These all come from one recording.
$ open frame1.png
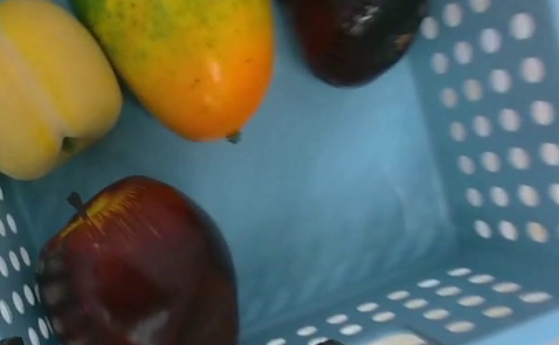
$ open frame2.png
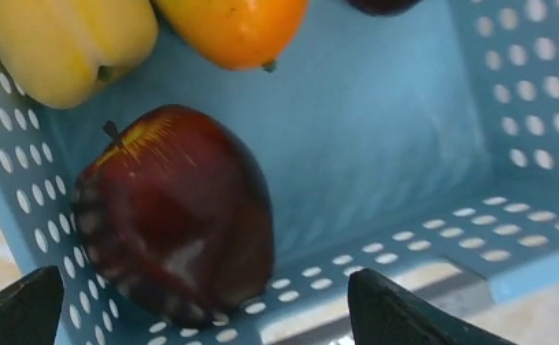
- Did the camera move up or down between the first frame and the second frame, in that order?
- Down
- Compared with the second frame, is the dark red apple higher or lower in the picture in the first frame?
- Lower
